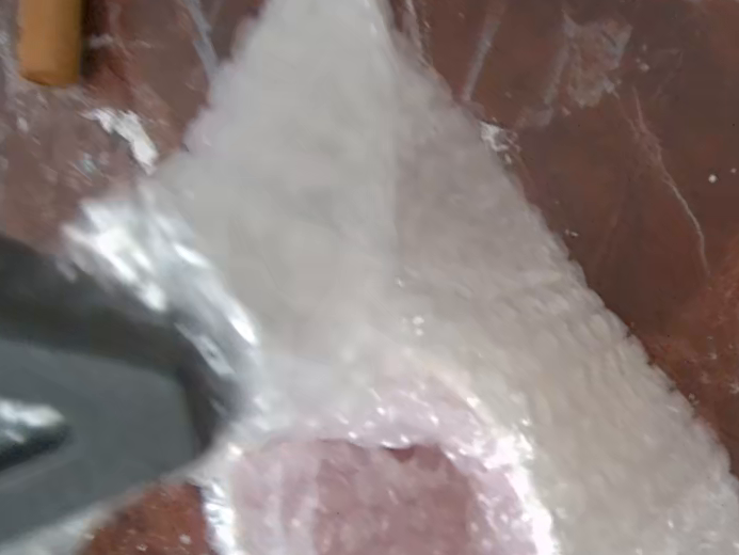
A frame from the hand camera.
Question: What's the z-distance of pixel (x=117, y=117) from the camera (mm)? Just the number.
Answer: 373

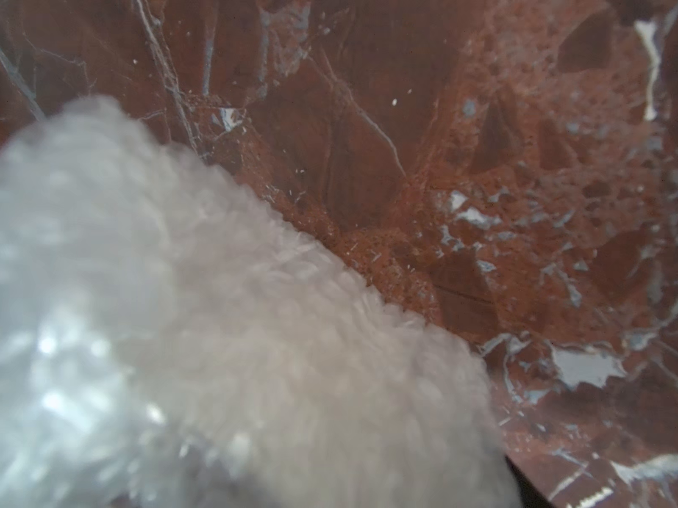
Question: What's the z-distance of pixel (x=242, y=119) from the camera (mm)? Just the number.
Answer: 134

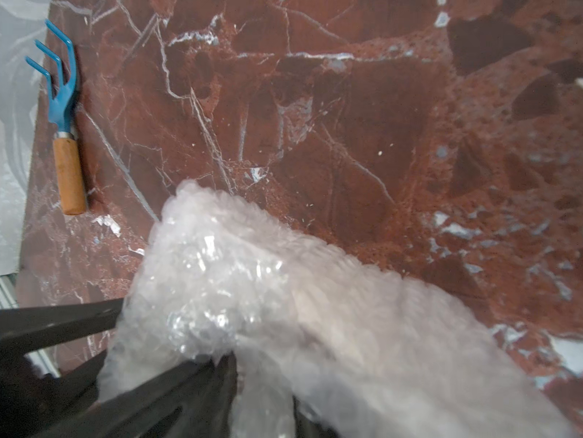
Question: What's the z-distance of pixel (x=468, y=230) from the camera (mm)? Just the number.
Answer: 127

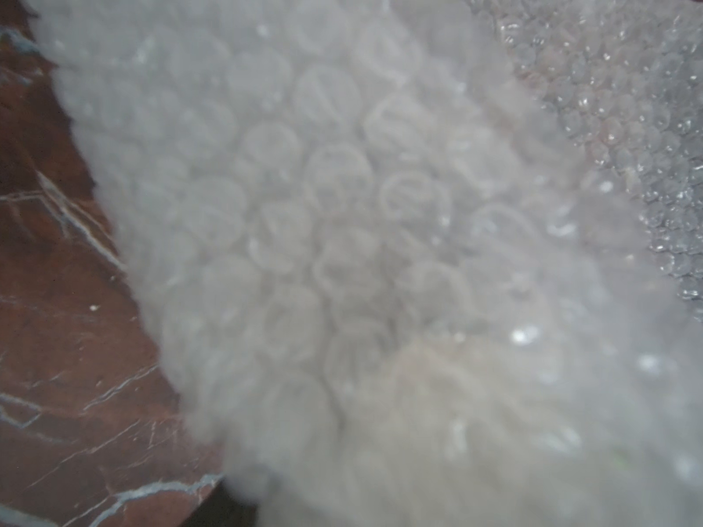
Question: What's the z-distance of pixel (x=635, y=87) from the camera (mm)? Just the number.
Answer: 113

